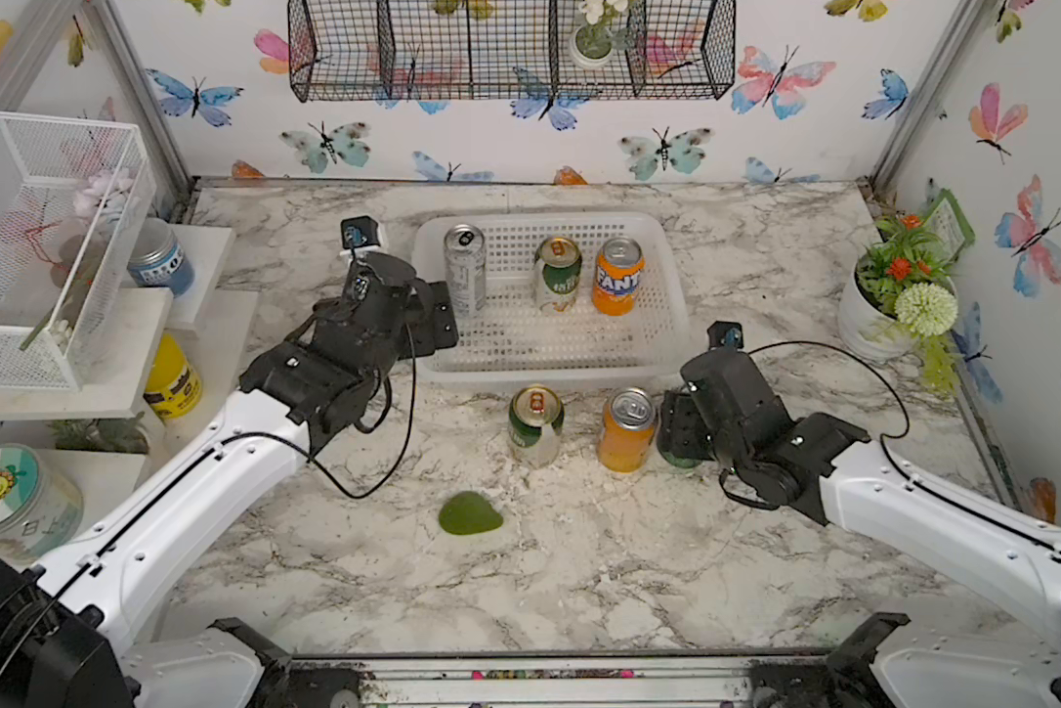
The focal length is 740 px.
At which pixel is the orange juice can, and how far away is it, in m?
(629, 422), 0.844 m
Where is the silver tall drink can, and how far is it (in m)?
(465, 244), 0.959 m
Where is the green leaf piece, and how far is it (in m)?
(464, 512), 0.870 m
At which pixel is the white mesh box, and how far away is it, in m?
(23, 257), 0.754 m
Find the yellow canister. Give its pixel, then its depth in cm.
(174, 384), 88.9 cm
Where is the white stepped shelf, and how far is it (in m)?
(158, 356), 0.774 m
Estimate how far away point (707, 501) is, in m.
0.897
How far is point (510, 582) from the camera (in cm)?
83.6
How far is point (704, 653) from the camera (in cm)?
80.2
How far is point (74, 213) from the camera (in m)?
0.787
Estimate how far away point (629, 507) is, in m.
0.890
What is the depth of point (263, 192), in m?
1.231
